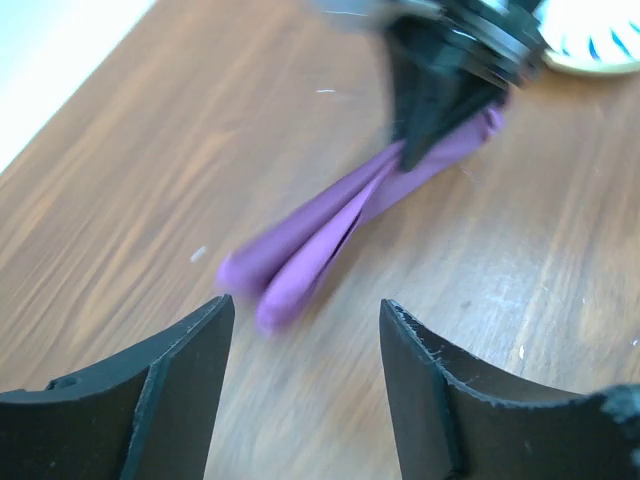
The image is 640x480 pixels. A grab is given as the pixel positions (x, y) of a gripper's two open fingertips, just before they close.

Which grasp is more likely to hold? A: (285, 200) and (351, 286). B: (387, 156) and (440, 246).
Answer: A

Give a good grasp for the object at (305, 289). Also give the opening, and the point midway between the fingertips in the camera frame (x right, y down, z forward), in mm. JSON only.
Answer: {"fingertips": [[294, 206], [344, 280]], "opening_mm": 66, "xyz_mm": [-6, 0, 282]}

